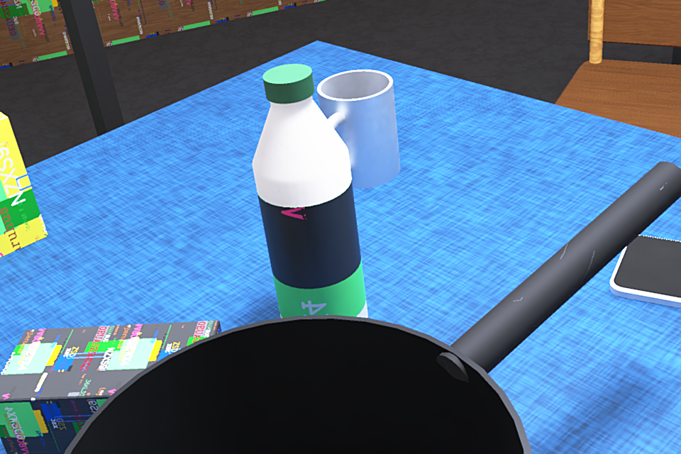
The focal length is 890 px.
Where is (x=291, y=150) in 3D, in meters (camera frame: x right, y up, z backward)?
(-0.029, 0.047, -0.539)

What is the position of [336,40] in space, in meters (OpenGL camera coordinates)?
(-0.016, 0.772, -3.691)

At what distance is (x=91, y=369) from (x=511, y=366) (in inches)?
10.22

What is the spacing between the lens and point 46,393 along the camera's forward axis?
1.601 ft

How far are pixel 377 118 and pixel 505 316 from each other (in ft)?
1.185

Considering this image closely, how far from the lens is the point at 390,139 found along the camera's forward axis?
2.549 feet

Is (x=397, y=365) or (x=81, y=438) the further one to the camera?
(x=397, y=365)

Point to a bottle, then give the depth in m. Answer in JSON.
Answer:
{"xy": [307, 202], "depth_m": 0.549}

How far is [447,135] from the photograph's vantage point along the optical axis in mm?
856

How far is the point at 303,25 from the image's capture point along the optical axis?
12.799ft

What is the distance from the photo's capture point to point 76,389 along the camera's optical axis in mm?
488

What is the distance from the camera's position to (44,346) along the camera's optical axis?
52.4cm

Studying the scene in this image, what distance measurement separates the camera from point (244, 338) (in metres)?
0.450

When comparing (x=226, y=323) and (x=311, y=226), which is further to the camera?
(x=226, y=323)

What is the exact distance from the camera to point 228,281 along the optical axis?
688 mm

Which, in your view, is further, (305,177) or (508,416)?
(305,177)

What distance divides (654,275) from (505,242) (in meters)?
0.117

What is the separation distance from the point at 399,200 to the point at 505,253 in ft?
0.399
